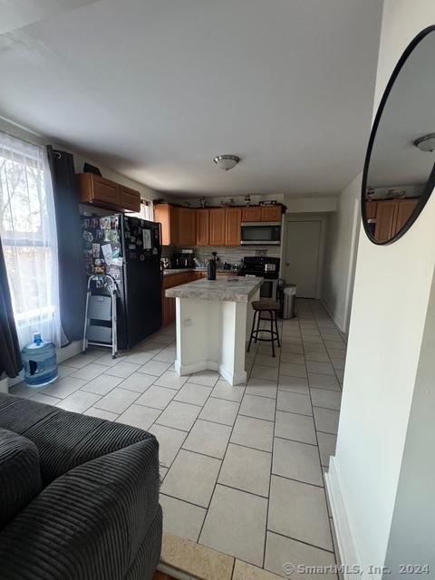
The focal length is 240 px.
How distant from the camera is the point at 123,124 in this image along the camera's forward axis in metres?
2.20

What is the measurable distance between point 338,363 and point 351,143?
243 cm

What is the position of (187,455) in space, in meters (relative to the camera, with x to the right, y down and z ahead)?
(-0.19, 1.06, 1.54)

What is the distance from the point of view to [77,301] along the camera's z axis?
9.31 ft

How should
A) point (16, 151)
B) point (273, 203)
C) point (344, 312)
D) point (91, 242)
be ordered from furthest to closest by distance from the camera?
point (273, 203)
point (344, 312)
point (91, 242)
point (16, 151)

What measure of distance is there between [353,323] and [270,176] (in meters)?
3.17

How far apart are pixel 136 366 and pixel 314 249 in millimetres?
5033

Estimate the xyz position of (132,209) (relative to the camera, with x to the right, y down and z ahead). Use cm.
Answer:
(-120, -114, 341)

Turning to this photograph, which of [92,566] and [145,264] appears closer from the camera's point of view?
[92,566]

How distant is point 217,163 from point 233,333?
2.11m

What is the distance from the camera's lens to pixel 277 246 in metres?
4.92

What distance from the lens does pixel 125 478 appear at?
0.67 m

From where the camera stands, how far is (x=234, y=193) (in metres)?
4.95

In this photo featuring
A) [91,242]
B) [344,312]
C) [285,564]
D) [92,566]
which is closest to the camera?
[92,566]

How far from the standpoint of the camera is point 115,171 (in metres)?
3.49

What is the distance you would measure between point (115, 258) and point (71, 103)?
1479mm

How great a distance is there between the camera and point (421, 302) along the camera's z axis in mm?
637

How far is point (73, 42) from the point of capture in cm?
132

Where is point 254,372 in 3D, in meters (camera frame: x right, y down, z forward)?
(0.39, 0.88, 2.57)

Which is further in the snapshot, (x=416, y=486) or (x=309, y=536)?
(x=309, y=536)

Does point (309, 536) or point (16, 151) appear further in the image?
point (16, 151)

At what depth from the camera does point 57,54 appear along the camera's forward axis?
140 centimetres

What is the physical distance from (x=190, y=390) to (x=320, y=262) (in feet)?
16.3
